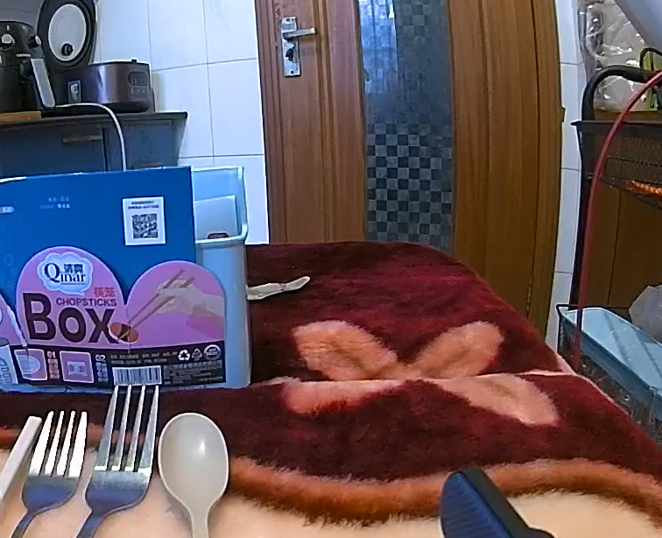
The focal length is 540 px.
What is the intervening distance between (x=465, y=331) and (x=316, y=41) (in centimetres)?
129.6

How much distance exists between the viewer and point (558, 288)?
148.9cm

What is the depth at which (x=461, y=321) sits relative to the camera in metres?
0.369

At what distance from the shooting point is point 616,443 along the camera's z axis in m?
0.219

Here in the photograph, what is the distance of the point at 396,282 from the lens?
17.84 inches

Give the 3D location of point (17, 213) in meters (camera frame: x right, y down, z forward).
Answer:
(-0.158, -0.032, 0.241)

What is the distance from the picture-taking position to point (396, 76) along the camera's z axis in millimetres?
1444

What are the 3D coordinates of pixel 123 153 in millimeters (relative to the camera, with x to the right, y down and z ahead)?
(-488, -287, 1209)

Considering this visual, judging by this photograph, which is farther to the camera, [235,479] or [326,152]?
[326,152]

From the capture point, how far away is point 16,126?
36.57 inches

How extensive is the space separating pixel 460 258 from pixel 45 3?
1448mm

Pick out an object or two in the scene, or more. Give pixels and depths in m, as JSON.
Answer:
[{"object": "wooden door", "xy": [400, 43], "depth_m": 1.417}, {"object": "beige spoon", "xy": [199, 482], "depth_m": 0.186}]

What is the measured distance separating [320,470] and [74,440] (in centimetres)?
10.9

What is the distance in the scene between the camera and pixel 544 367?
12.82 inches

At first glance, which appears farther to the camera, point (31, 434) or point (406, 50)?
point (406, 50)

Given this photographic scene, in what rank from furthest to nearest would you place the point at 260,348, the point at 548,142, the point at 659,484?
1. the point at 548,142
2. the point at 260,348
3. the point at 659,484

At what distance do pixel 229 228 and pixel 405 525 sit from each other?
0.205m

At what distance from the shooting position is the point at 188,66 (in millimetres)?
1564
